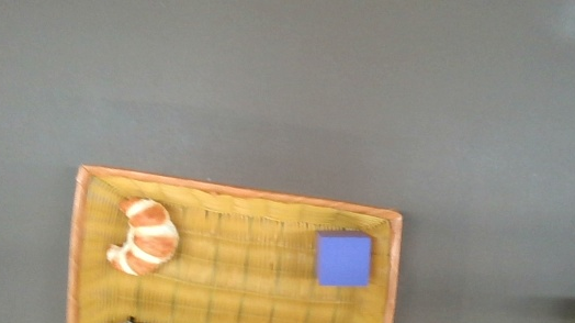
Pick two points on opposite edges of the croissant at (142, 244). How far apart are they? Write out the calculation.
True size ≈ 9.7 cm
Edges: (134, 275), (155, 201)
Size in pixels = √((155 − 134)² + (275 − 201)²) = 77 px
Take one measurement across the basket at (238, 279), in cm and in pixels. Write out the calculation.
True size ≈ 39.6 cm
Edges: (69, 277), (391, 319)
Size in pixels = √((391 − 69)² + (319 − 277)²) = 325 px
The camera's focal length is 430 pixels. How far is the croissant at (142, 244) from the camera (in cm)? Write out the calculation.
Depth = focal length × true size / size in pixels = 430 × 9.7 / 77 = 54.2 cm
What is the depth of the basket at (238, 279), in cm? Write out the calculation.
Depth = focal length × true size / size in pixels = 430 × 39.6 / 325 = 52.4 cm
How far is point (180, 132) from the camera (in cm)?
56.5
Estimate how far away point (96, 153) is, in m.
0.56
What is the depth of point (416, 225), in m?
0.59
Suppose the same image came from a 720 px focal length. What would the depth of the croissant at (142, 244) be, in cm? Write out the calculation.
Depth = focal length × true size / size in pixels = 720 × 9.7 / 77 = 90.7 cm
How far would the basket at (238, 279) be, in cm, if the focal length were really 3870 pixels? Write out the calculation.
Depth = focal length × true size / size in pixels = 3870 × 39.6 / 325 = 471.5 cm
